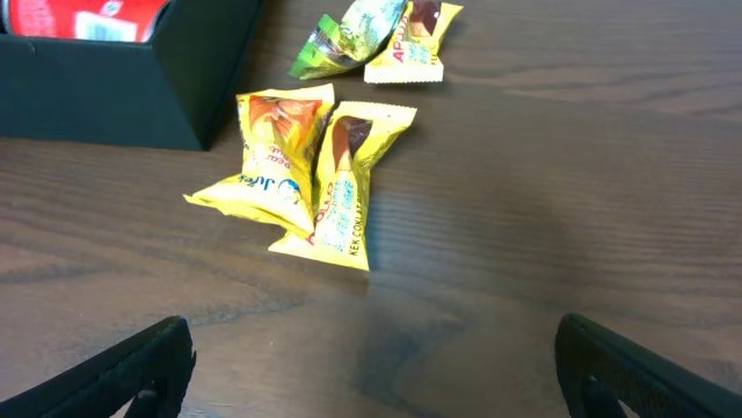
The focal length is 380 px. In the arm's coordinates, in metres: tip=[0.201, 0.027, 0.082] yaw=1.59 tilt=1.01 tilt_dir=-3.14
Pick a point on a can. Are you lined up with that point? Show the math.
Can: at (119, 21)
Spot straight below the gripper: (362, 395)
Error right in the picture ≈ -0.130 m
Error up in the picture ≈ 0.164 m
Picture right, in the arm's axes = (cos(yaw), sin(yaw)) = (cos(1.59), sin(1.59)) = (-0.019, 1.000)
Picture up, in the arm's axes = (-sin(yaw), cos(yaw)) = (-1.000, -0.019)
Move = error right × picture right + error up × picture up = -0.130 × (-0.019, 1.000) + 0.164 × (-1.000, -0.019) = (-0.162, -0.133) m
Goal = tip + move = (0.201, 0.027) + (-0.162, -0.133) = (0.039, -0.106) m
Distance to move = √((-0.162)² + (-0.133)²) = 0.210 m
Lined up (within 0.02 m)? 0.210 ≥ 0.02, so no
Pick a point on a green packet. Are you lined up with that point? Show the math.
Green packet: at (341, 45)
Spot straight below the gripper: (362, 395)
Error right in the picture ≈ -0.018 m
Error up in the picture ≈ 0.210 m
Picture right, in the arm's axes = (cos(yaw), sin(yaw)) = (cos(1.59), sin(1.59)) = (-0.019, 1.000)
Picture up, in the arm's axes = (-sin(yaw), cos(yaw)) = (-1.000, -0.019)
Move = error right × picture right + error up × picture up = -0.018 × (-0.019, 1.000) + 0.210 × (-1.000, -0.019) = (-0.210, -0.022) m
Goal = tip + move = (0.201, 0.027) + (-0.210, -0.022) = (-0.009, 0.005) m
Distance to move = √((-0.210)² + (-0.022)²) = 0.211 m
Lined up (within 0.02 m)? 0.211 ≥ 0.02, so no
